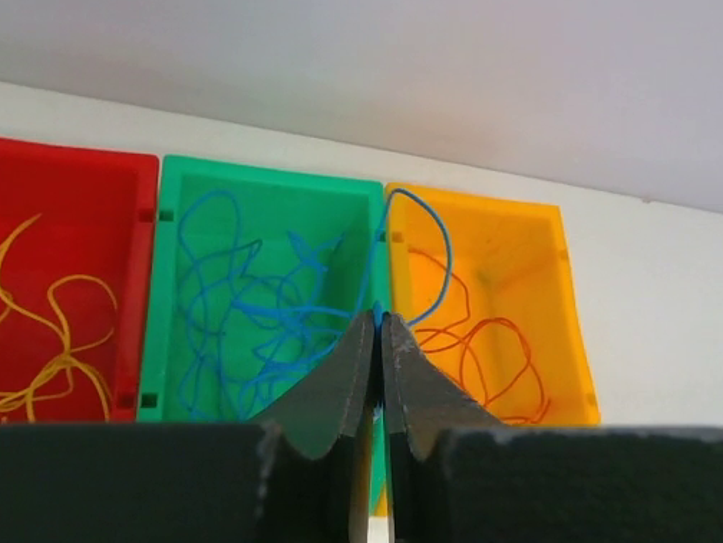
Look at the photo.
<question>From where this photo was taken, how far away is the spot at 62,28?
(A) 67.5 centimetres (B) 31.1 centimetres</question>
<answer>B</answer>
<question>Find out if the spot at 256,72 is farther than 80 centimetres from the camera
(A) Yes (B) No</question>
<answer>B</answer>
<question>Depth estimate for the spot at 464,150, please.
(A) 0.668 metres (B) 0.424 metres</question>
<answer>B</answer>
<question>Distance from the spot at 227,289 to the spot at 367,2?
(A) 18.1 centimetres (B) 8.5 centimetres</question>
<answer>A</answer>
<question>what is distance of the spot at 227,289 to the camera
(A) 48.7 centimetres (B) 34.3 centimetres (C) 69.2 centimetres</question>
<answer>B</answer>
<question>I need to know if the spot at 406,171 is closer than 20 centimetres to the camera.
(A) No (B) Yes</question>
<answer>A</answer>
